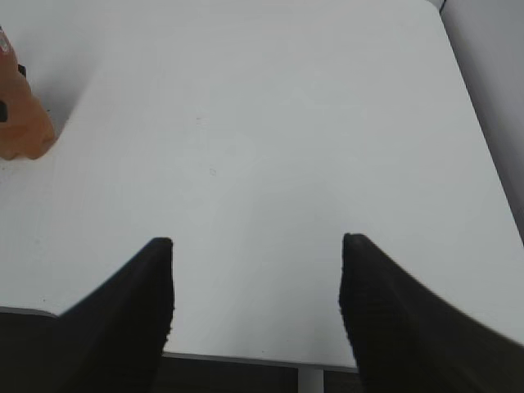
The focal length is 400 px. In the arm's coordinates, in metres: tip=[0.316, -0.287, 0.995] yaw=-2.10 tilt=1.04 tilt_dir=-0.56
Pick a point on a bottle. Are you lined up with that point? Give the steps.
Bottle: pixel (20, 122)
Going straight down, the gripper lands at: (240, 387)
Gap right in the image ~ -0.212 m
Gap up in the image ~ 0.225 m
Image right, in the arm's axes = (cos(yaw), sin(yaw)) = (cos(-2.10), sin(-2.10)) = (-0.505, -0.863)
Image up, in the arm's axes = (-sin(yaw), cos(yaw)) = (0.863, -0.505)
Move = gap right * image right + gap up * image up = -0.212 * (-0.505, -0.863) + 0.225 * (0.863, -0.505) = (0.301, 0.069) m
Goal = tip + move = (0.316, -0.287) + (0.301, 0.069) = (0.617, -0.218) m
Distance to move = sqrt(0.301**2 + 0.069**2) = 0.309 m
Lined up (within 0.02 m)? 0.309 >= 0.02, so no
